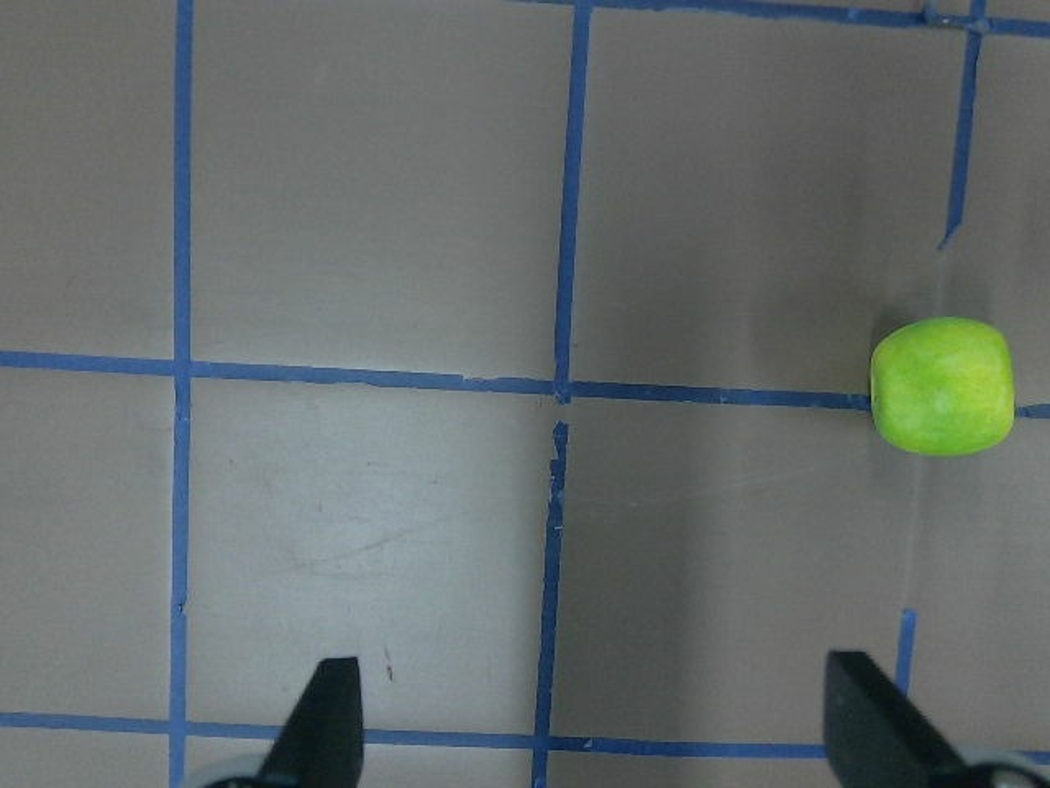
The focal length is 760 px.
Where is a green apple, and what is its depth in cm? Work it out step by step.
Location: (944, 384)
Endpoints: (943, 317), (943, 455)
Apparent size = 455 − 317 = 138 px
Actual size ≈ 8.1 cm
Distance = focal length × actual size ÷ apparent size = 760 × 8.1 ÷ 138 = 44.6 cm
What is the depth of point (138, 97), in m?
0.462
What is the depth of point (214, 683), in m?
0.503
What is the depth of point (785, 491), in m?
0.498
